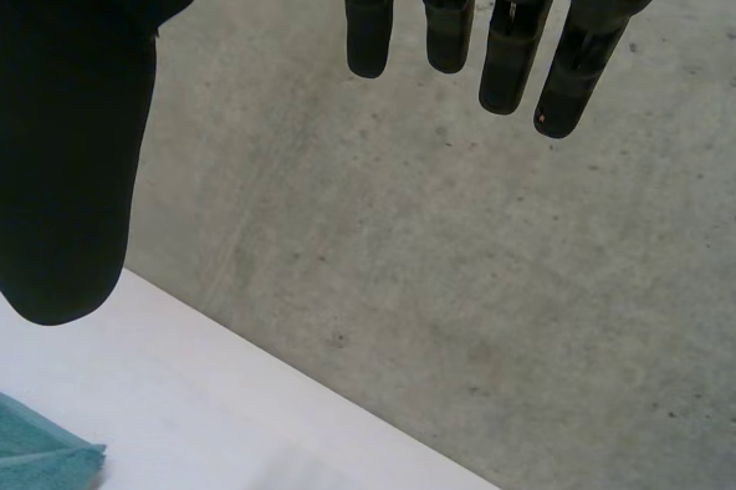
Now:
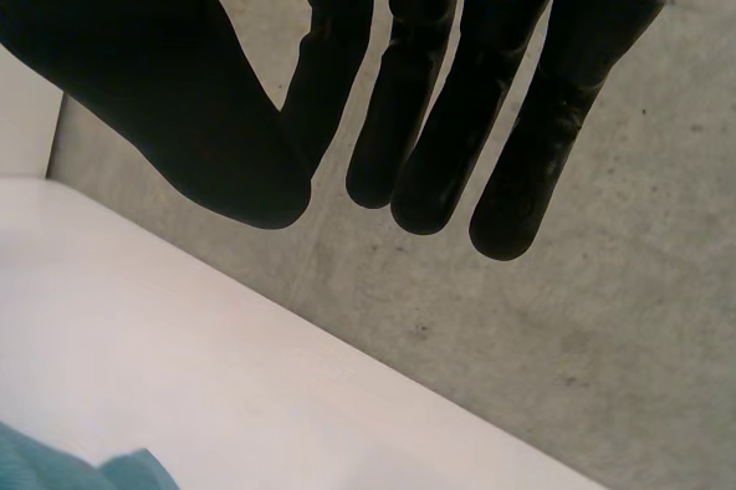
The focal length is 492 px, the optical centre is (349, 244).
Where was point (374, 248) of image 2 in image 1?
[296, 256]
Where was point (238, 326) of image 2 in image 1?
[150, 331]
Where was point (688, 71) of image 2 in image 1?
[589, 116]
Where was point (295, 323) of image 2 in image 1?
[210, 329]
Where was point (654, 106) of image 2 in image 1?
[560, 144]
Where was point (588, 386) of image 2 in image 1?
[489, 395]
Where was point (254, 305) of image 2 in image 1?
[167, 308]
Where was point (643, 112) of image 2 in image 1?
[550, 148]
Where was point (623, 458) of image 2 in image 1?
[515, 460]
